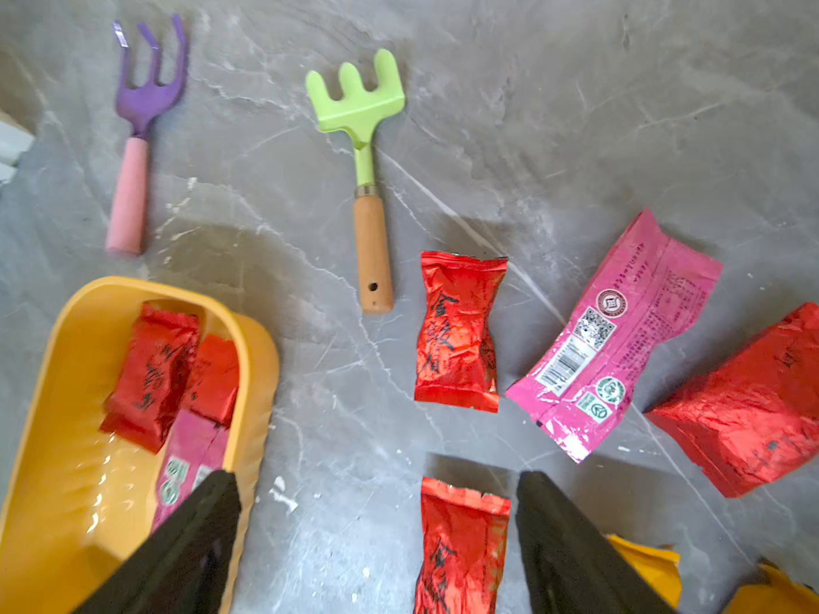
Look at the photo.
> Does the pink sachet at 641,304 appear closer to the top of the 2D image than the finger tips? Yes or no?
Yes.
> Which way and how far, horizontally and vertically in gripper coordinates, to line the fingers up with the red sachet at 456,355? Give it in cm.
It's 5.3 centimetres right and 6.2 centimetres down in the gripper's frame.
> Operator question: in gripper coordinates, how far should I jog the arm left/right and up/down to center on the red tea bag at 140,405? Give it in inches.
Shift 6.7 inches left and 5.0 inches down.
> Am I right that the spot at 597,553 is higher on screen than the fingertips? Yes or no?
No.
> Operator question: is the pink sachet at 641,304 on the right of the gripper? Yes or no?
yes
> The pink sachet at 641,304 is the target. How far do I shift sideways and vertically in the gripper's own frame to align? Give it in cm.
Move 14.9 centimetres right and 2.4 centimetres down.
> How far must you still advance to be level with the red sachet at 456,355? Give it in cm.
Approx. 12.9 centimetres.
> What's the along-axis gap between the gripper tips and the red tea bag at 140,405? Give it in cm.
Still 15.3 centimetres.
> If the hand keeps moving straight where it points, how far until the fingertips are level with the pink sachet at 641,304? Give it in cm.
The pink sachet at 641,304 is 12.2 centimetres ahead.
